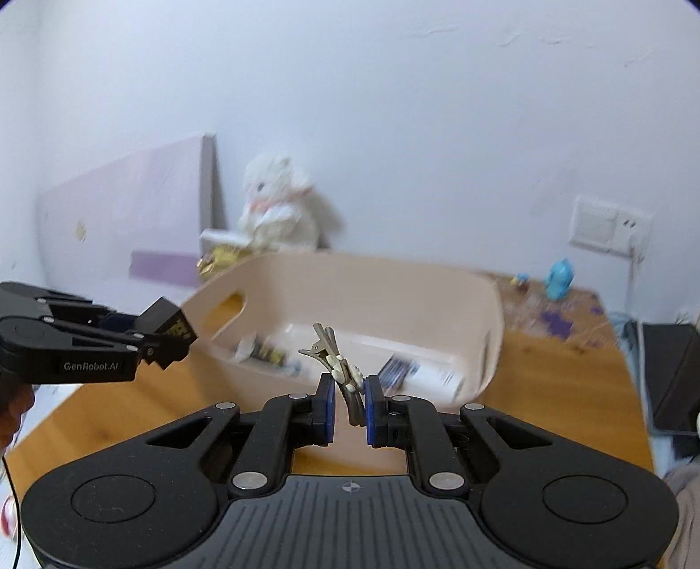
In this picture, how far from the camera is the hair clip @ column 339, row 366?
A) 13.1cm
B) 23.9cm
A) 13.1cm

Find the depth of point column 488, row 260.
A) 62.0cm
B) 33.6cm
A) 62.0cm

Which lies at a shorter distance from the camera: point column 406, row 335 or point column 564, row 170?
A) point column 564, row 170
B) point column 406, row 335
B) point column 406, row 335

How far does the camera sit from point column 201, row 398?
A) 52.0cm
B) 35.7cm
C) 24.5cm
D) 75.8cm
B) 35.7cm

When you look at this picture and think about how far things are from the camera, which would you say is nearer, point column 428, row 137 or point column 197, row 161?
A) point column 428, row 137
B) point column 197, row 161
A) point column 428, row 137

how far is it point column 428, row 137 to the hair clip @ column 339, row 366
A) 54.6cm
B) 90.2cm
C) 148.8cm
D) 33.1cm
A) 54.6cm

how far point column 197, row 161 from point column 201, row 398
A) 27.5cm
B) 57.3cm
B) 57.3cm

